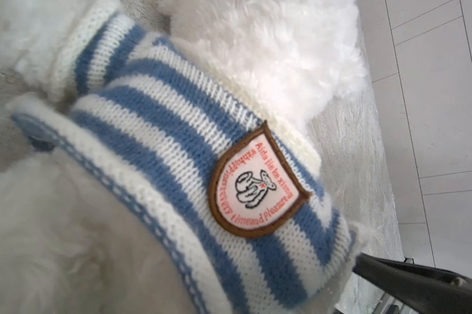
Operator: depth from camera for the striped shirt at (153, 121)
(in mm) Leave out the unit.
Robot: 89
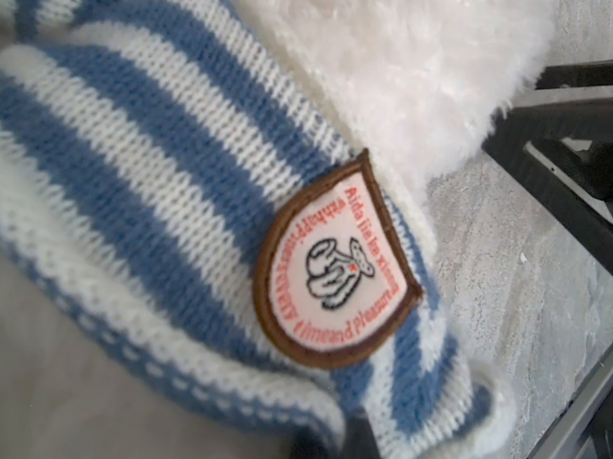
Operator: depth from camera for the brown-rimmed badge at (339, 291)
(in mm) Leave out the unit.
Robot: 89
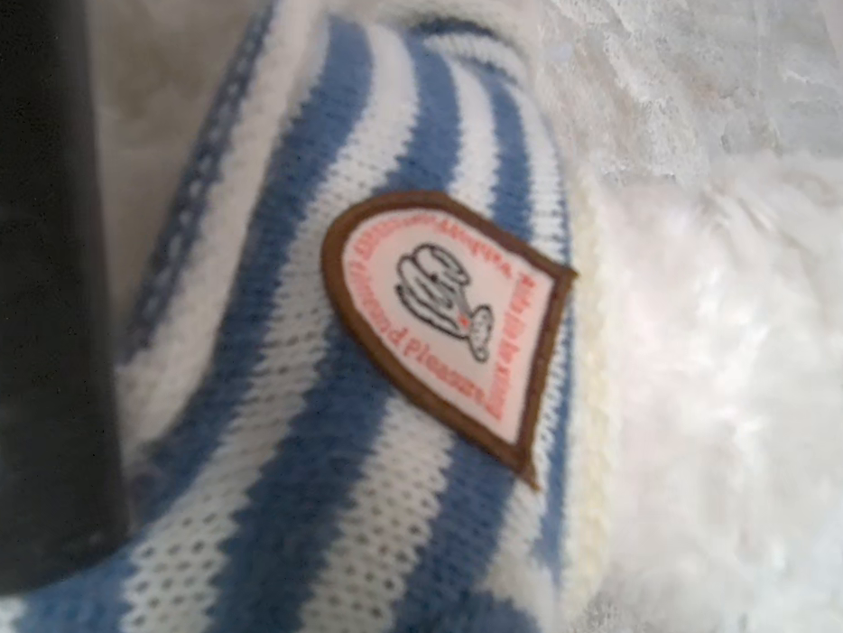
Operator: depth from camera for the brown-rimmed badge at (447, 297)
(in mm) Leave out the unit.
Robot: 87
